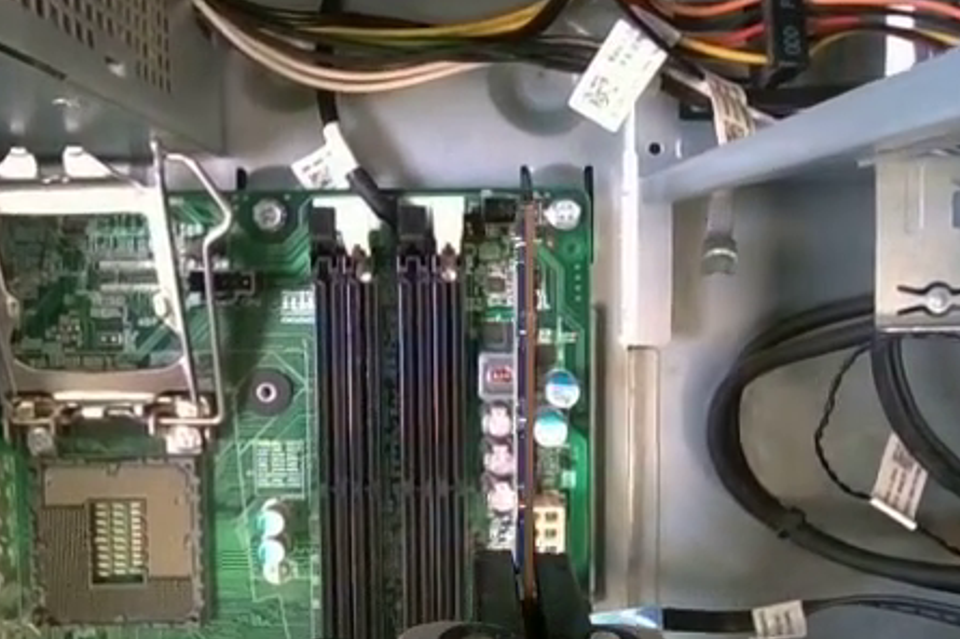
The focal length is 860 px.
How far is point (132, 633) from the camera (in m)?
0.21
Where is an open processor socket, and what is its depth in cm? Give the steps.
Location: (119, 532)
Opposite edges: (37, 542), (199, 542)
Span in pixels = 199 - 37 = 162 px
Actual span ~ 4.0 cm
Depth = focal length * actual span / span in pixels = 860 * 4.0 / 162 = 21.2 cm
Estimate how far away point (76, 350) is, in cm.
20.8
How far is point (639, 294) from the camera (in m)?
0.22
